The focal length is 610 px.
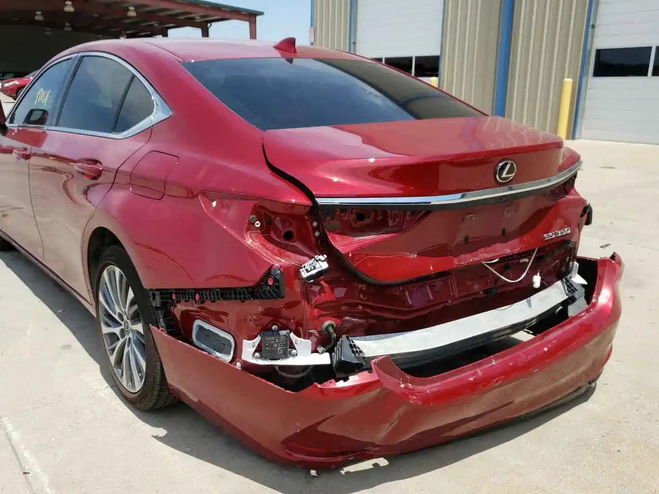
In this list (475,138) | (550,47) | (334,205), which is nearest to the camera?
(334,205)

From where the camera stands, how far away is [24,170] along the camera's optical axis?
3.69 metres

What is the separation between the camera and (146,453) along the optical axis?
2.45 meters

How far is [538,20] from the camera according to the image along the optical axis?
1301cm

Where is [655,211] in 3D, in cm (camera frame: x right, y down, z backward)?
(339, -36, -649)

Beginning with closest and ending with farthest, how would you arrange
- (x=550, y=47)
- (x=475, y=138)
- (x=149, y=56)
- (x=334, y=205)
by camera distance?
(x=334, y=205) < (x=475, y=138) < (x=149, y=56) < (x=550, y=47)

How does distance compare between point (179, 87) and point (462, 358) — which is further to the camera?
point (462, 358)

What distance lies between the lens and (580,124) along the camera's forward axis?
12949 mm

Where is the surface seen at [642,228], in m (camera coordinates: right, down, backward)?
(2.93, -0.17, -5.86)

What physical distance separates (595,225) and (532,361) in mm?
4219

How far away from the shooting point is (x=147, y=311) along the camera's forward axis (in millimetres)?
2418

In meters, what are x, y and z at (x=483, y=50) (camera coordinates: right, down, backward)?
(3.55, -4.54, -14.31)

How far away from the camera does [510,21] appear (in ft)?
44.3

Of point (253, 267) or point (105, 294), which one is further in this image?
point (105, 294)

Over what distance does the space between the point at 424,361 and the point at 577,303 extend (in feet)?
2.80

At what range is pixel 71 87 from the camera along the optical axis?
3431 millimetres

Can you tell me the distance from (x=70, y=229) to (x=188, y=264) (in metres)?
1.21

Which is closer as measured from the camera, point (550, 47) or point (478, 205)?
point (478, 205)

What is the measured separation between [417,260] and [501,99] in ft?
42.2

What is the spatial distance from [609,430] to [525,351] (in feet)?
2.44

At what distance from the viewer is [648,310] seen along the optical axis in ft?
13.0

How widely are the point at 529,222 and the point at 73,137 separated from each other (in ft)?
7.42

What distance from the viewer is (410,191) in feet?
6.68
